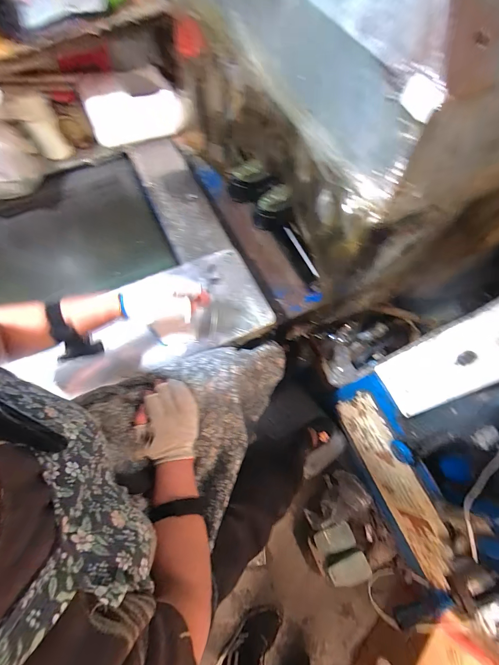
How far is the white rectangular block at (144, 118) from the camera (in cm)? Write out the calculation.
Endpoints: (91, 125), (191, 104)
True span ≈ 28.9 cm
Span in pixels = √((191 − 91)² + (125 − 104)²) = 102 px
Focal length ≈ 290 px
Depth = focal length × true span / span in pixels = 290 × 28.9 / 102 = 82.2 cm
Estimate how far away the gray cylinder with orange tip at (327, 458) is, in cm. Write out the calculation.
Endpoints: (303, 474), (345, 438)
True span ≈ 20.4 cm
Span in pixels = √((345 − 303)² + (474 − 438)²) = 55 px
Depth = focal length × true span / span in pixels = 290 × 20.4 / 55 = 107.6 cm
